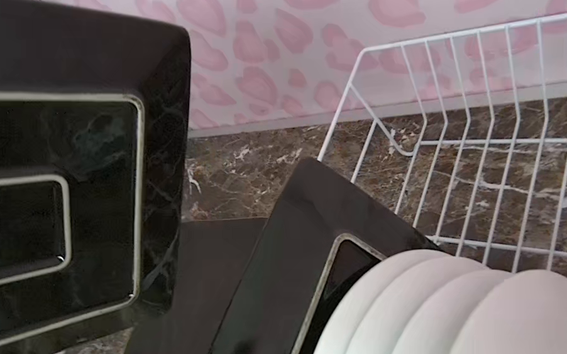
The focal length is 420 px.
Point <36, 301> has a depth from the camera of 25 cm.
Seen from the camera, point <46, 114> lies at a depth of 22 cm.
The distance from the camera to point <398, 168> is 50 cm.
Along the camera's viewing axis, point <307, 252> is 24 cm out.
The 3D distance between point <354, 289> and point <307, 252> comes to 3 cm.
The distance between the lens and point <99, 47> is 24 cm.
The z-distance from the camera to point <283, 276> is 23 cm.
